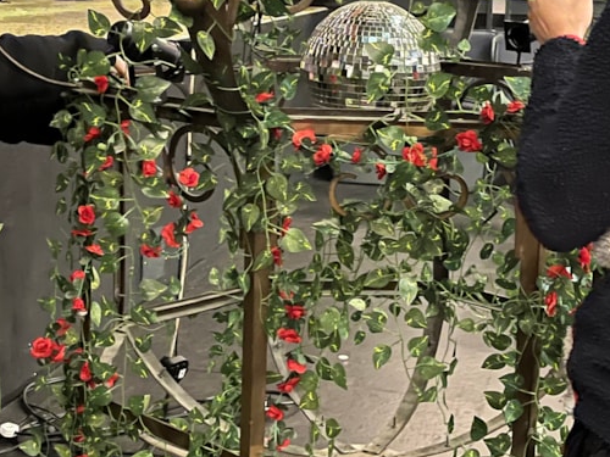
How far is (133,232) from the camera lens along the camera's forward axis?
3475 millimetres

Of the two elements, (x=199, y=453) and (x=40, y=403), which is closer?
(x=199, y=453)

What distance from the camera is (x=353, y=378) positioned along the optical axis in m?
3.46

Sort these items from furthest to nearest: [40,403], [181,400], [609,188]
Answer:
[40,403] → [181,400] → [609,188]

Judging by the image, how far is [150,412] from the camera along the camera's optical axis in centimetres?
168

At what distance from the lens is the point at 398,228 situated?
1.46 m

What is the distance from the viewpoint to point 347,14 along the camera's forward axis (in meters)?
1.80

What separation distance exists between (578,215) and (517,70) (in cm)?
39

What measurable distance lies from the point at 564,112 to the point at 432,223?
0.38 meters

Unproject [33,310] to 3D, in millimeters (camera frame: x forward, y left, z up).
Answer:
(3324, 820, -242)

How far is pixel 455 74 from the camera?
5.02ft

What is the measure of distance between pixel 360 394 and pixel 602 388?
2.19 metres

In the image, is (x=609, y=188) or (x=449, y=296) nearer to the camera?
(x=609, y=188)

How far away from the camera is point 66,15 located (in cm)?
588

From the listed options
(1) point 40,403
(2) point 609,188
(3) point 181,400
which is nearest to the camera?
(2) point 609,188

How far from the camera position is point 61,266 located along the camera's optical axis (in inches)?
135

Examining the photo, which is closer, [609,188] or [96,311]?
[609,188]

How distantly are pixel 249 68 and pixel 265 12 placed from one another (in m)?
0.08

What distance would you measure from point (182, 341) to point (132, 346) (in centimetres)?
209

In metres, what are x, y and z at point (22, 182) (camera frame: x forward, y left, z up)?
(3.15, 0.82, 0.14)

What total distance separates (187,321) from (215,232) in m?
0.79

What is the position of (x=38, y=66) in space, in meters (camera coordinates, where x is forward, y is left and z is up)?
(1.67, 0.41, 0.25)

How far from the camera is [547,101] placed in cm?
115
